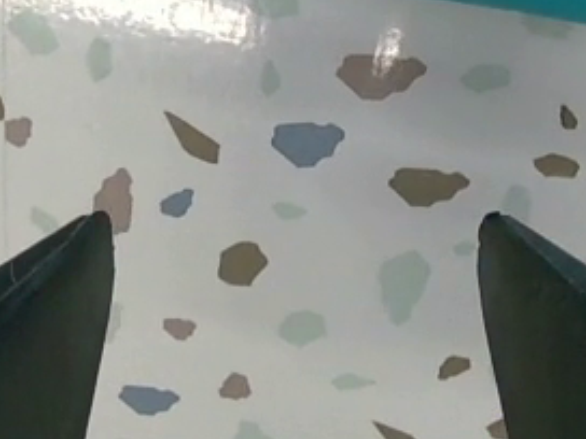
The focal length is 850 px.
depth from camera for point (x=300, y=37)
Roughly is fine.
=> 203 millimetres
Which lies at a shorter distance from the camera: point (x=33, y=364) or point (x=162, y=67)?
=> Point (x=33, y=364)
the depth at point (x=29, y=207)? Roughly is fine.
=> 246 millimetres
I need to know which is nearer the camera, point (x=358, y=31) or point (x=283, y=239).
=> Point (x=358, y=31)
